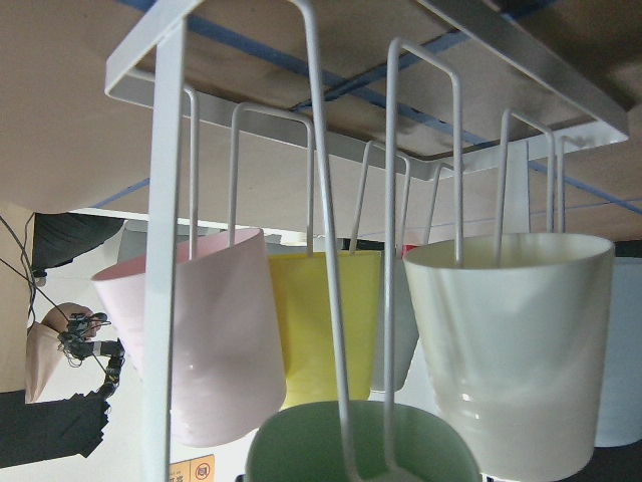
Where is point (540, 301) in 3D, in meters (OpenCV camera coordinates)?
(0.071, 0.019, 0.151)

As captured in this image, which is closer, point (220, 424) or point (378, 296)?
point (220, 424)

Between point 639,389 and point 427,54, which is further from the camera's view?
point 639,389

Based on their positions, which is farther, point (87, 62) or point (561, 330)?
point (87, 62)

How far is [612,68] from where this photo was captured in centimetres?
20.2

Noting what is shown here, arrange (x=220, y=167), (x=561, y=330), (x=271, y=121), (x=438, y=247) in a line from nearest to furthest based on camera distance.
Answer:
(x=561, y=330)
(x=438, y=247)
(x=271, y=121)
(x=220, y=167)

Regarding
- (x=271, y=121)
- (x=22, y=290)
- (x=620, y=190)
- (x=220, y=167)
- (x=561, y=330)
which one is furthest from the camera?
(x=22, y=290)

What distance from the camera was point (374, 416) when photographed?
0.623 feet

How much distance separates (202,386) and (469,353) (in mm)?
103

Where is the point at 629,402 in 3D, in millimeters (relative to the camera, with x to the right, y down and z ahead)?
(132, 68, 199)

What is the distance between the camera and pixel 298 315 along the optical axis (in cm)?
23.1

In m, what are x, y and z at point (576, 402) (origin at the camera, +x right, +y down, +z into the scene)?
(0.087, 0.054, 0.160)

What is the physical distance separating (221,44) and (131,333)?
0.121 metres

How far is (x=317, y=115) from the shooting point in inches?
5.61

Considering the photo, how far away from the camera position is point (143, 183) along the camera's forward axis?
1.345 ft

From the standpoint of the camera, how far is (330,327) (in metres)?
0.231

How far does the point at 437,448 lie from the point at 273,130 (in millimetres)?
174

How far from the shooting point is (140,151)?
1.046 ft

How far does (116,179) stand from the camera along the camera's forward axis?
391 mm

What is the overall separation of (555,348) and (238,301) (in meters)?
0.116

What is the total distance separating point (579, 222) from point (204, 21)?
0.601 meters

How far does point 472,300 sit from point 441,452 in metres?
0.060

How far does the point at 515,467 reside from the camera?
164 millimetres
